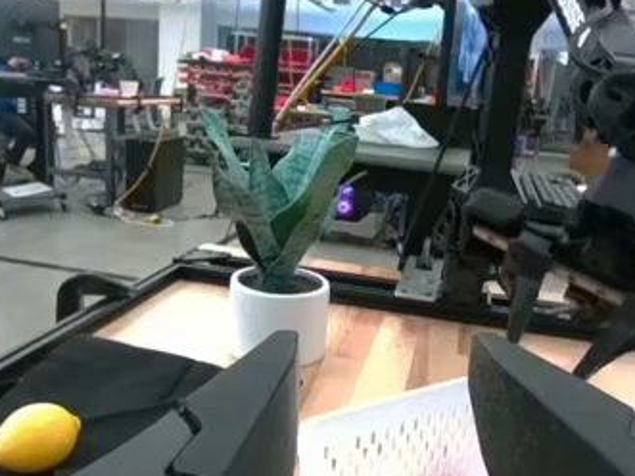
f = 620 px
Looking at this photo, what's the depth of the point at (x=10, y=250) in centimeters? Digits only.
346.2
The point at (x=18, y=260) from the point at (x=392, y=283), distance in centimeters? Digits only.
303.6
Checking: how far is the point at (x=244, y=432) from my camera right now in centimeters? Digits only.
6.8
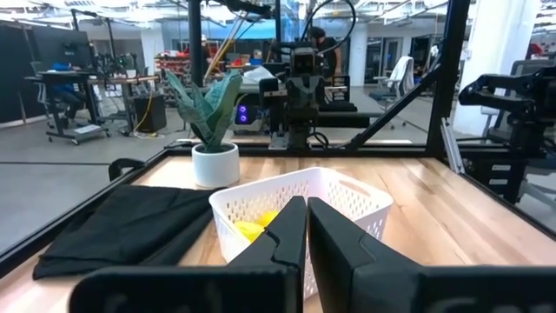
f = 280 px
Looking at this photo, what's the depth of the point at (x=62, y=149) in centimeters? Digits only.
353.3
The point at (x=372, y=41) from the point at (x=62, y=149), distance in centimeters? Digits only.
468.6
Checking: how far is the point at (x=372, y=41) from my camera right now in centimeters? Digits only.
449.3
